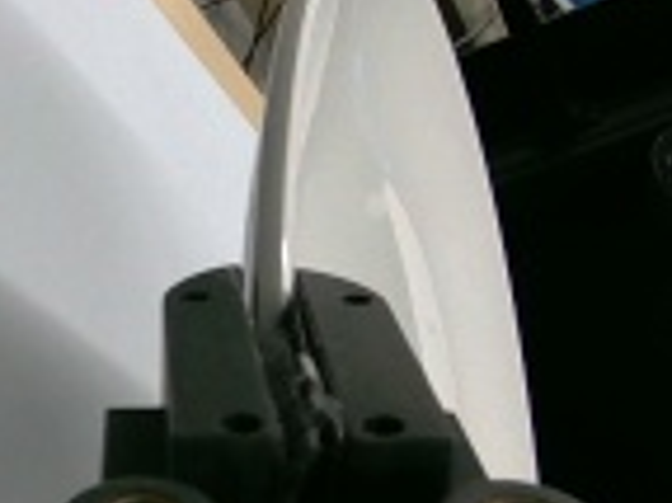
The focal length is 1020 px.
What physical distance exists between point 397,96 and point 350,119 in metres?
0.017

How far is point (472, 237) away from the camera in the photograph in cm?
26.6

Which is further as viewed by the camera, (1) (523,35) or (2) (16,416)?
(1) (523,35)

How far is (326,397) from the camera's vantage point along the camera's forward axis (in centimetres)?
9.3

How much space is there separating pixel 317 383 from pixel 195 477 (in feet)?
0.065

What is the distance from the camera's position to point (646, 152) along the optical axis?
132.6cm

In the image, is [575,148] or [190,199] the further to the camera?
[575,148]

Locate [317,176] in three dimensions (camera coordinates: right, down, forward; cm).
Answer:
(-0.5, -1.6, 21.6)

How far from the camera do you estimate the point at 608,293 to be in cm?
137.5

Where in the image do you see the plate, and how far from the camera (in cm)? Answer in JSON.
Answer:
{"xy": [378, 166], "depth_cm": 24.3}

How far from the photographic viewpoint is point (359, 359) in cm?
9.7

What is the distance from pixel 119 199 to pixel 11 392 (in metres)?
0.103

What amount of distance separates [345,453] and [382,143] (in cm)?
16.6

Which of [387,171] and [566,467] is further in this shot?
[566,467]

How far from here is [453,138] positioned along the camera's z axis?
0.257 m

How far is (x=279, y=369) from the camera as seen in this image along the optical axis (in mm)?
110

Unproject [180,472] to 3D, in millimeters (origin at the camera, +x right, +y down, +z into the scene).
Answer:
(-13, 18, 81)

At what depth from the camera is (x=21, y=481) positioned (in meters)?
0.214
